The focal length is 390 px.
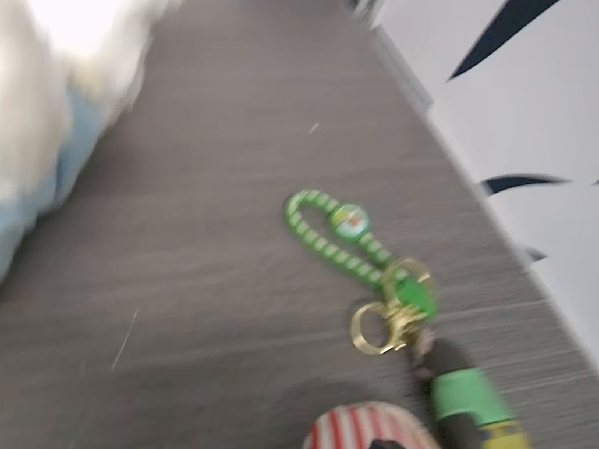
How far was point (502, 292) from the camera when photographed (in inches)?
10.34

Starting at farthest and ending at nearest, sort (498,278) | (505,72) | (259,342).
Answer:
1. (505,72)
2. (498,278)
3. (259,342)

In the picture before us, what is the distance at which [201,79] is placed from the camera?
0.933ft

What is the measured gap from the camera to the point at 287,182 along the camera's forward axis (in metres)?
0.252

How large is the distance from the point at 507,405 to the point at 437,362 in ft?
0.153

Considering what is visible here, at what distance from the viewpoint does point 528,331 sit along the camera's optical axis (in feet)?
0.828

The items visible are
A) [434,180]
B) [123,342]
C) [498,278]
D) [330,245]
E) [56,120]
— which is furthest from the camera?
[434,180]

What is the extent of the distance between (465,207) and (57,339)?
0.855 ft

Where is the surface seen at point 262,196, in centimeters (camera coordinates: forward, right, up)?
(23.8, -2.4, 1.5)

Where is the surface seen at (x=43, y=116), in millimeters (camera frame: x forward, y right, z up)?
(80, -59, 24)

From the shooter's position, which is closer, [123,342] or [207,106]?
[123,342]

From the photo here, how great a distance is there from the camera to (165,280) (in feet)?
0.605

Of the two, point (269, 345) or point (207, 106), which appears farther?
point (207, 106)

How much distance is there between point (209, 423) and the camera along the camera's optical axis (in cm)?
15.8

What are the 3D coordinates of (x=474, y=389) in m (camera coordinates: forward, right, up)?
(0.190, 0.069, -0.065)

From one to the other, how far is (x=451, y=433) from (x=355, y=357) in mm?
44

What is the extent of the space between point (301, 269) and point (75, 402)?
0.127 metres

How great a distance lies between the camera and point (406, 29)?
1.445ft

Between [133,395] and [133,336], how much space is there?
0.96 inches

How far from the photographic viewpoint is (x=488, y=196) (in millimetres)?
382

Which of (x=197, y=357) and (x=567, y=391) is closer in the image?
(x=197, y=357)

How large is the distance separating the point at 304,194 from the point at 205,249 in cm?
7.2

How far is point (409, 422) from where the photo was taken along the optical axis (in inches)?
6.60
